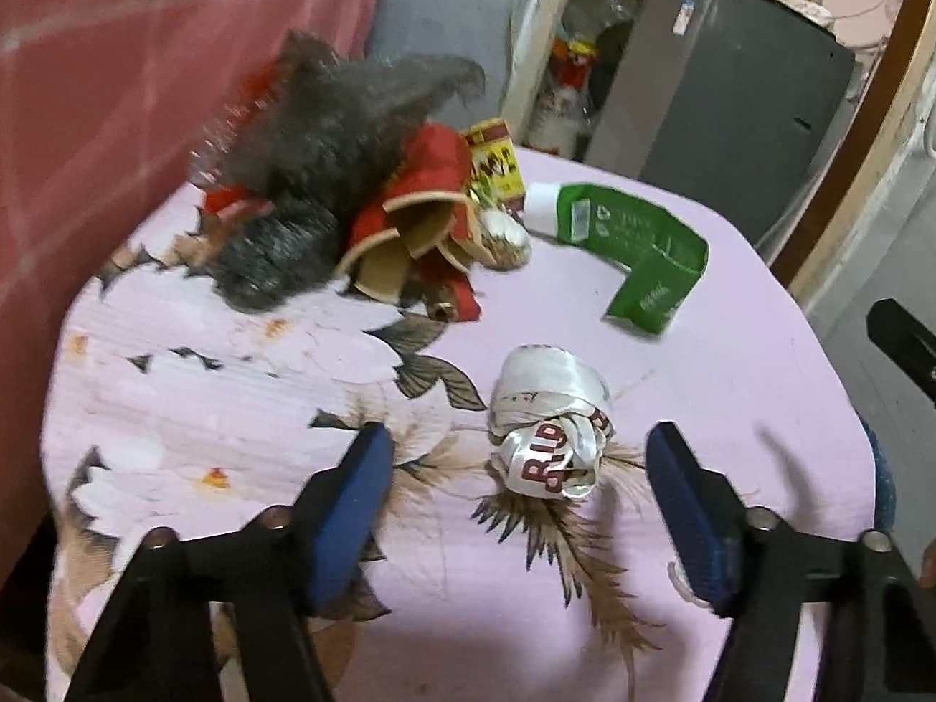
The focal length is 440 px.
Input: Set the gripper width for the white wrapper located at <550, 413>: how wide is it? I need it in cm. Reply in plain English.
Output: The estimated width of the white wrapper located at <550, 413> is 3.8 cm.
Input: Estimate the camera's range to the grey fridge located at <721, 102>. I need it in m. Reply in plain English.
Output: Relative to the camera, the grey fridge located at <721, 102> sits at a depth of 0.900 m.
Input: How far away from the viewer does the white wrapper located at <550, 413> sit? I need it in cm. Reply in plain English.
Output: Along the camera's viewing axis, the white wrapper located at <550, 413> is 12.6 cm out.
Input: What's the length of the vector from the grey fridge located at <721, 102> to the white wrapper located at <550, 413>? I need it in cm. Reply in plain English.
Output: The real-world distance between the grey fridge located at <721, 102> and the white wrapper located at <550, 413> is approximately 107.2 cm.
